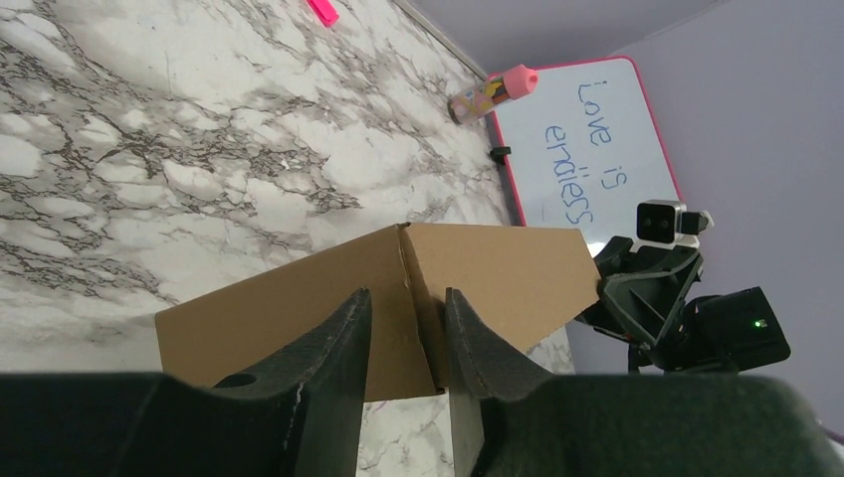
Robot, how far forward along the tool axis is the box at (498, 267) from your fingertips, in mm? Around 40 mm.
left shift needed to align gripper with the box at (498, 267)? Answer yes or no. No.
